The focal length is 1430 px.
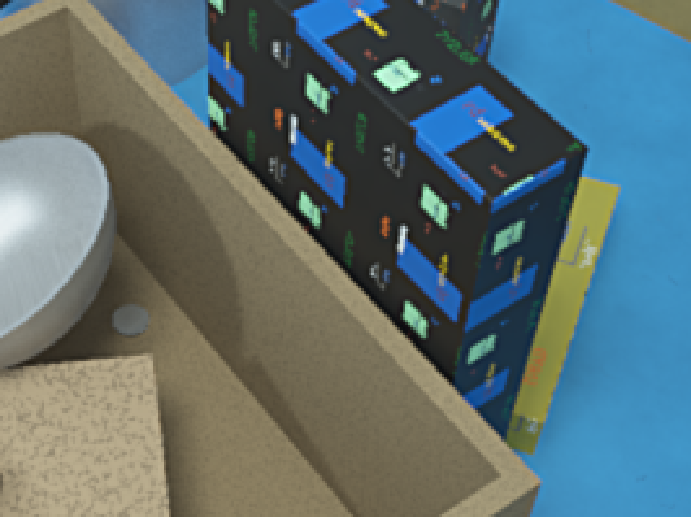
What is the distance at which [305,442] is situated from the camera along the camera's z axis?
0.79 meters

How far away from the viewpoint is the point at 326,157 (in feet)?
2.11

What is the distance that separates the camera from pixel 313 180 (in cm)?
66.5

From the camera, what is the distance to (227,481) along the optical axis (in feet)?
2.59

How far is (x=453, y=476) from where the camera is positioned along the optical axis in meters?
0.65

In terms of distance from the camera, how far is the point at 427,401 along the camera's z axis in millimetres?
637

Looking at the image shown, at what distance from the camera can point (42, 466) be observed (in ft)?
2.25

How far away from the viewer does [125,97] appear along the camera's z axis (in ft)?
2.51

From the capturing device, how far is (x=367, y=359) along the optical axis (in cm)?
66.8
